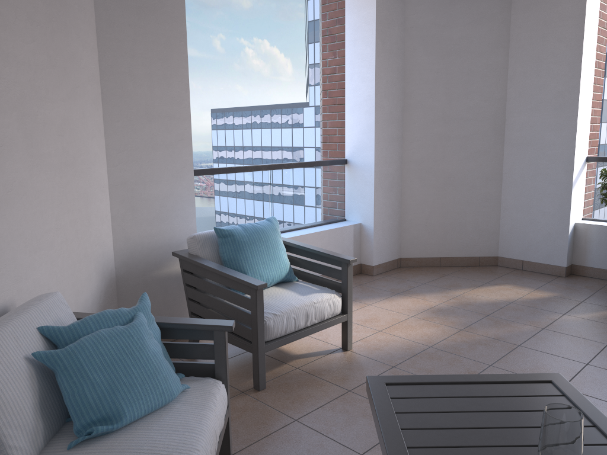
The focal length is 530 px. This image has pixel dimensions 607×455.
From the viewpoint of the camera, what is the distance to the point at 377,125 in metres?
4.80

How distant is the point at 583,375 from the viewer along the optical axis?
2.93 metres

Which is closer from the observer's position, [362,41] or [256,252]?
[256,252]

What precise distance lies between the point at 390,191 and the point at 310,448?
3181mm

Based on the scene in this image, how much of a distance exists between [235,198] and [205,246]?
106cm

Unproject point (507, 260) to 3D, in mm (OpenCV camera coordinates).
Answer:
(2036, 335, 5257)

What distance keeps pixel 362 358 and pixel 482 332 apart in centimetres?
94

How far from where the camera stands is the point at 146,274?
330 centimetres

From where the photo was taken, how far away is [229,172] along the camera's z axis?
13.4 ft

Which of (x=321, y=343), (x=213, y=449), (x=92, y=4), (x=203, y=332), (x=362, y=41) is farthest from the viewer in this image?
(x=362, y=41)

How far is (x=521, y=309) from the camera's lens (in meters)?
4.02

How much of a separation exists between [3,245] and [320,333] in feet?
7.05

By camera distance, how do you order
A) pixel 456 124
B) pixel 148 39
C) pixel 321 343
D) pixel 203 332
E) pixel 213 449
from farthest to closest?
pixel 456 124
pixel 321 343
pixel 148 39
pixel 203 332
pixel 213 449

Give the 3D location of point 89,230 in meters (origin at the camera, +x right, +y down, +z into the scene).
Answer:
(-1.13, 0.01, 2.78)

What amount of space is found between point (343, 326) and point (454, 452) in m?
1.83

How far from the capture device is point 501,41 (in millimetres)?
4951

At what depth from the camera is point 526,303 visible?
164 inches

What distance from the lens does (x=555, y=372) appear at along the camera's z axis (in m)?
2.97

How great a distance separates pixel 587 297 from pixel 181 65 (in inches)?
143

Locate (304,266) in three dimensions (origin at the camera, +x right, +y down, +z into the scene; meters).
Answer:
(0.01, 0.26, 3.52)

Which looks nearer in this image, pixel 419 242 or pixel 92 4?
pixel 92 4

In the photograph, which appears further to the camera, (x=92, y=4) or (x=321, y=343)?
(x=321, y=343)

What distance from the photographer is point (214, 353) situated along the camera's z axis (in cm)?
213
